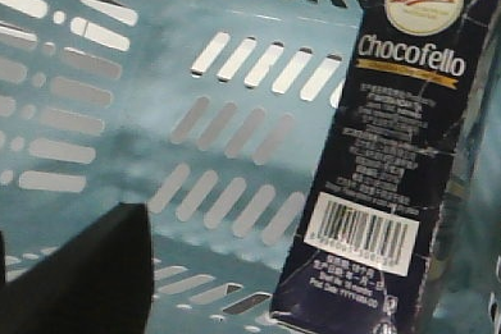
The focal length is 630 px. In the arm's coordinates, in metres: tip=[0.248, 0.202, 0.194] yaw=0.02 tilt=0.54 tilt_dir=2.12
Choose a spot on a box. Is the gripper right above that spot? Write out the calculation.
Box: at (404, 146)
Where the gripper would land: (399, 216)
Gap right in the picture ~ 0.001 m
Gap up in the picture ~ 0.020 m
Picture right, in the arm's axes = (cos(yaw), sin(yaw)) = (cos(0.02), sin(0.02)) = (1.000, 0.020)
Picture up, in the arm's axes = (-sin(yaw), cos(yaw)) = (-0.020, 1.000)
Move = gap right * picture right + gap up * picture up = 0.001 * (1.000, 0.020) + 0.020 * (-0.020, 1.000) = (0.001, 0.020) m
Goal = tip + move = (0.248, 0.202) + (0.001, 0.020) = (0.249, 0.222) m
Length of the move = sqrt(0.001**2 + 0.020**2) = 0.02002 m
Lined up (within 0.02 m)? 0.02002 >= 0.02, so no
